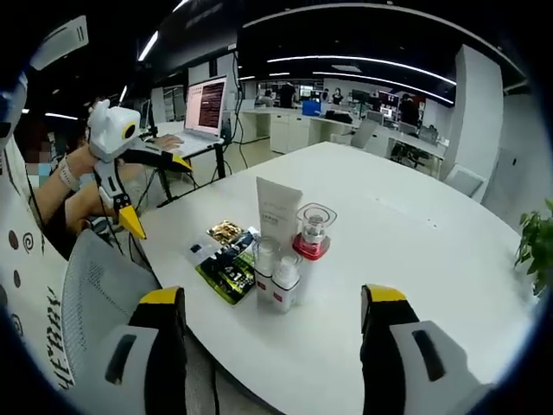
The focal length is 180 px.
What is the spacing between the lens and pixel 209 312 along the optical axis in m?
0.242

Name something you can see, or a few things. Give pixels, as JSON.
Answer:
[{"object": "grey mesh chair", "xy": [99, 298]}]

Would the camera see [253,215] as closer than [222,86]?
Yes

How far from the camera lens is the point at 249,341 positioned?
0.684ft

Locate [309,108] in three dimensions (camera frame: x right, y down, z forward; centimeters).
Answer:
(54.9, -152.4, 247.6)

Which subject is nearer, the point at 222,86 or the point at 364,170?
the point at 222,86

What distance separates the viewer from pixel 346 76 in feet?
13.476

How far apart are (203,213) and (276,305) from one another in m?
0.320

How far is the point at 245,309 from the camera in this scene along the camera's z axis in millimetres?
254

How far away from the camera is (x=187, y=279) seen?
29.1 centimetres

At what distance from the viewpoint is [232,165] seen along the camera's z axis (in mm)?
2658

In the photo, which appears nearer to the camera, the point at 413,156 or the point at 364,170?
the point at 364,170

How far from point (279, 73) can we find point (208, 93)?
5.286 m

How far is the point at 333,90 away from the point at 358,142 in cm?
388.9

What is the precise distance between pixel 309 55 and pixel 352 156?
4.702 meters

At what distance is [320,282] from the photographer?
0.971ft

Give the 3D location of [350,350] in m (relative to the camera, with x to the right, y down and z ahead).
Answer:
(0.111, 0.207, 0.186)

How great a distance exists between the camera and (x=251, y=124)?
3449mm
